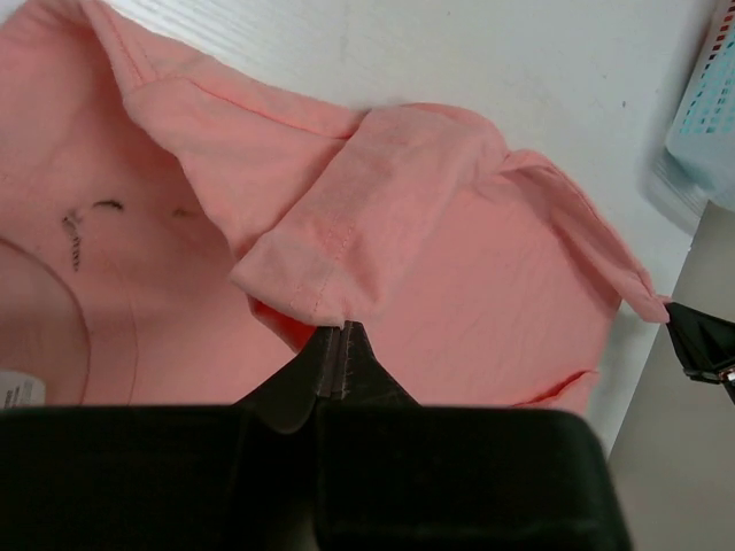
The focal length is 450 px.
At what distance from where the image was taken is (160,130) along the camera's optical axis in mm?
170

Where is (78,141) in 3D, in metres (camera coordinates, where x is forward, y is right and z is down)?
(0.178, -0.112, -0.055)

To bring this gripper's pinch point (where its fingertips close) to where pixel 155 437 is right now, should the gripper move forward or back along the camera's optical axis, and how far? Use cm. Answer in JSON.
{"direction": "back", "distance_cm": 11.7}

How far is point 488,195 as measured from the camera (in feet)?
1.13

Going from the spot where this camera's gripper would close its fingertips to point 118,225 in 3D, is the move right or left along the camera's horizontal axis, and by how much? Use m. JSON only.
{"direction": "left", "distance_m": 0.099}

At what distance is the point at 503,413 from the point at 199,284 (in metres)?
0.21

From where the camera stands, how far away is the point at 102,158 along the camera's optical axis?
18.4 centimetres

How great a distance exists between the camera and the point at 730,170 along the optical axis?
485mm

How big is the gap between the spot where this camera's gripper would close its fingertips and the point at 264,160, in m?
0.10

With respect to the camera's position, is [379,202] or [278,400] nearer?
[278,400]

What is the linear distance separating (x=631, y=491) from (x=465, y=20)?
0.84 m

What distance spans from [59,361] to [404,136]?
19.5 cm

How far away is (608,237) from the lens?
42.3 centimetres

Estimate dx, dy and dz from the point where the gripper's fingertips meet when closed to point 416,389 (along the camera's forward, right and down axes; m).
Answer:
(0.214, 0.052, 0.072)

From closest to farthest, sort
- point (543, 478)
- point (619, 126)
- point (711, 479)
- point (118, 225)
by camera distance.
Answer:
point (543, 478) < point (118, 225) < point (619, 126) < point (711, 479)

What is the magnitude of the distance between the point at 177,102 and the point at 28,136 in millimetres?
56

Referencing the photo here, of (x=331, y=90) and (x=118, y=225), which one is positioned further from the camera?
(x=331, y=90)

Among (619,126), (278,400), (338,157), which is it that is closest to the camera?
(278,400)

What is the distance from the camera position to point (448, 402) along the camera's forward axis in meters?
0.40

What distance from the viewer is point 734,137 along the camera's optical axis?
1.508 ft

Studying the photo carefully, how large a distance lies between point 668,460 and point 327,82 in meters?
0.84

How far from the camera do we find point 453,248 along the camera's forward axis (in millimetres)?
341

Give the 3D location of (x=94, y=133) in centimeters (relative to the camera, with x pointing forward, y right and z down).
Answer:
(18.0, -10.7, -5.9)

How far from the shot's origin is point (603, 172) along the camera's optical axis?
1.491 ft

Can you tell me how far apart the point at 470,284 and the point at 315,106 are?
0.20 meters

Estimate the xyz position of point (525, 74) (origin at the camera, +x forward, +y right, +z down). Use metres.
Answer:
(0.335, 0.125, -0.154)

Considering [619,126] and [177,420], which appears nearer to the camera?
[177,420]
